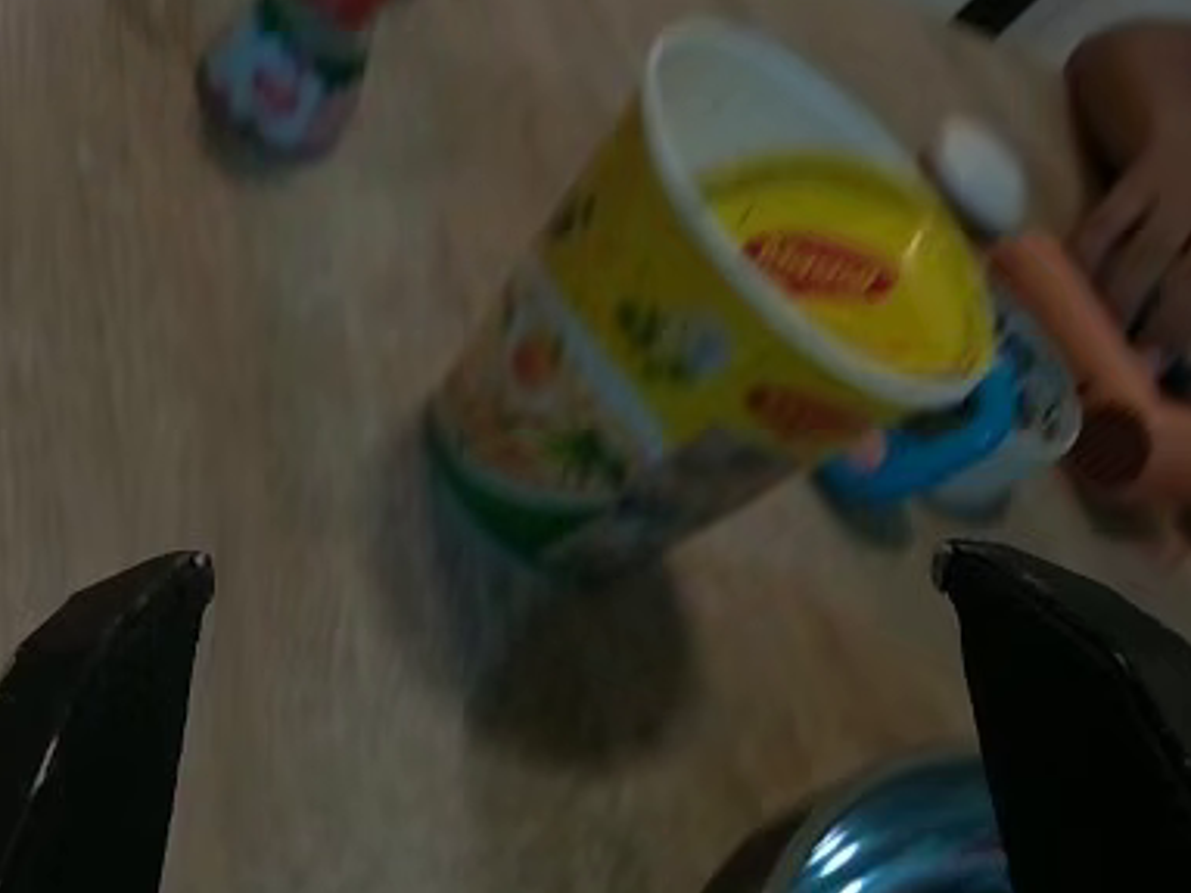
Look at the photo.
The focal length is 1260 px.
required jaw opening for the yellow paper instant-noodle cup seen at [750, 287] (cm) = 7.0
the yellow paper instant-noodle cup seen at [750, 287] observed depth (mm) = 202
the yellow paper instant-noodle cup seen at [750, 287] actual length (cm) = 11.1
